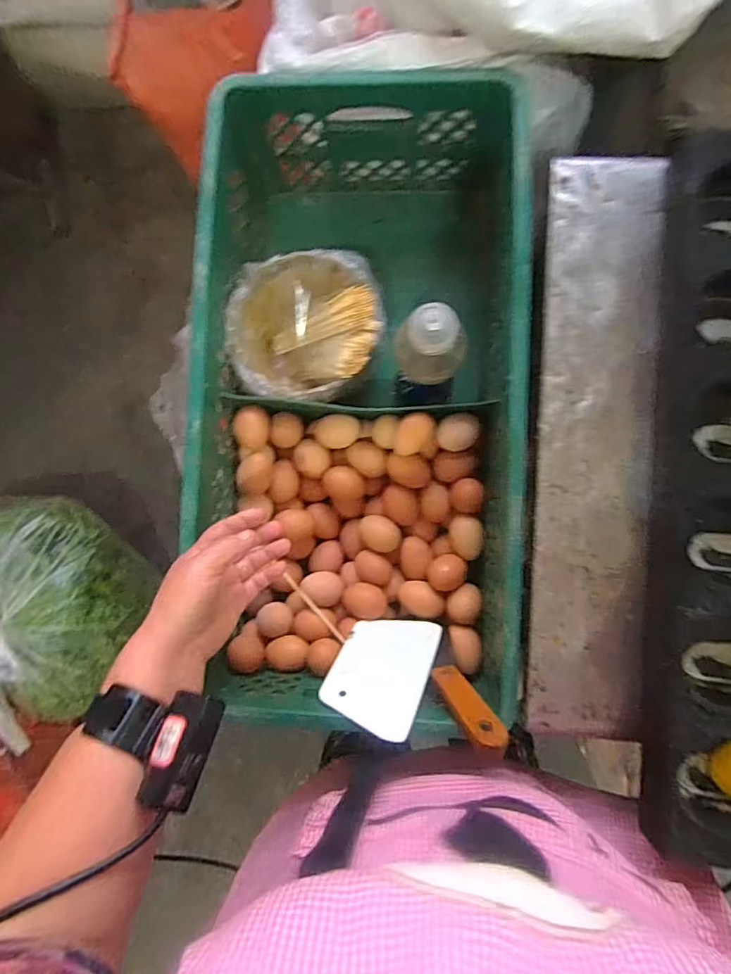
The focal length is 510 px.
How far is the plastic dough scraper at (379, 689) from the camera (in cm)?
52.7
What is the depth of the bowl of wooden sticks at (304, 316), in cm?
59.7
